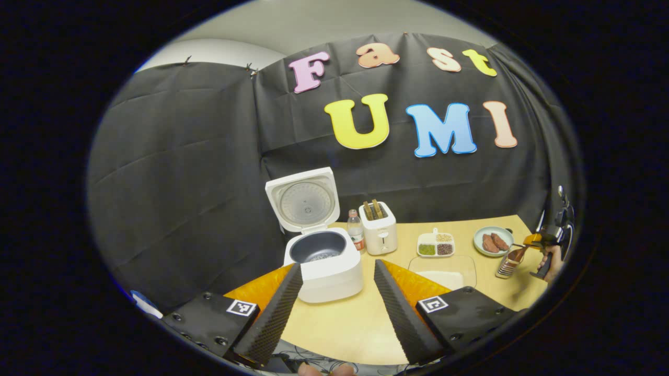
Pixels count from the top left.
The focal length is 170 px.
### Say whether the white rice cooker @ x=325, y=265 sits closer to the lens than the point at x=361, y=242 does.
Yes.

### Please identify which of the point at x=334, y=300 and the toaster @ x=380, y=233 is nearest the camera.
I'd say the point at x=334, y=300.

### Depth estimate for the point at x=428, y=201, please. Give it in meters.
The camera is 0.847 meters from the point at x=428, y=201.

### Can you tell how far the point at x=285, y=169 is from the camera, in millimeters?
Maybe 1079 millimeters.

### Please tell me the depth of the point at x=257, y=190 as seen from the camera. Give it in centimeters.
It's about 101.2 centimeters away.

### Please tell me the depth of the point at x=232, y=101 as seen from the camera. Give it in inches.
About 32.4 inches from the camera.

